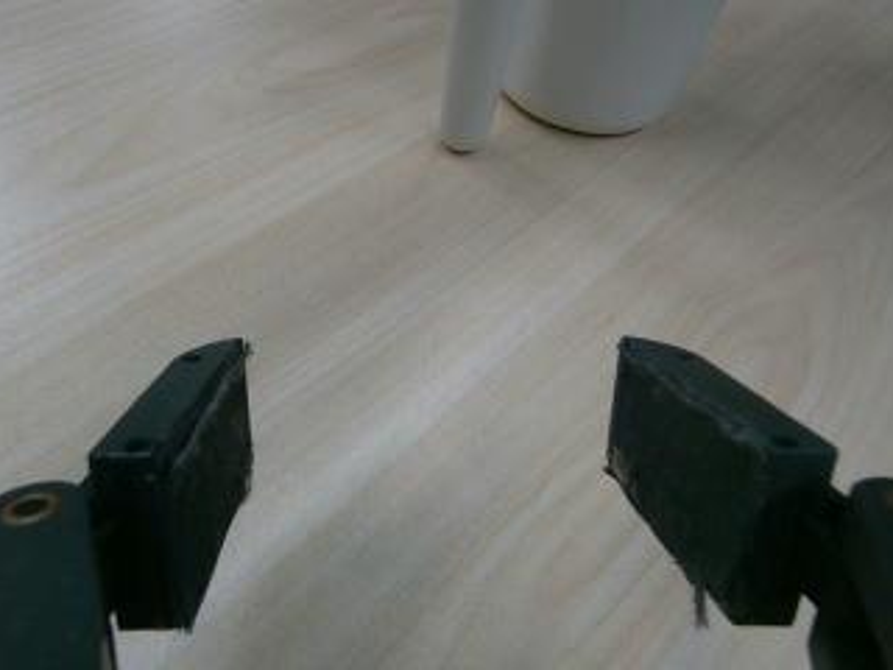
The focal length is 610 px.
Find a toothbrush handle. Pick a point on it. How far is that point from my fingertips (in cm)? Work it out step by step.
Where the fingertips would meet: at (437, 375), depth ≈ 11.4 cm
Toothbrush handle: at (473, 90), depth ≈ 20.0 cm
Forward = object depth − fingertip depth = 20.0 − 11.4 = 8.6 cm
Right of the fingertips ≈ 1.9 cm
Down from the fingertips ≈ -8.8 cm
Straight-line distance = √(forward² + right² + down²) = √(8.6² + 1.9² + (-8.8)²) = 12.5 cm
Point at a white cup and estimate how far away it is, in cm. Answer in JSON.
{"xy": [587, 60], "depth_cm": 19.8}
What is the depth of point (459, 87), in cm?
20.0
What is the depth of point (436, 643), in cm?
12.1
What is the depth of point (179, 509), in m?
0.071
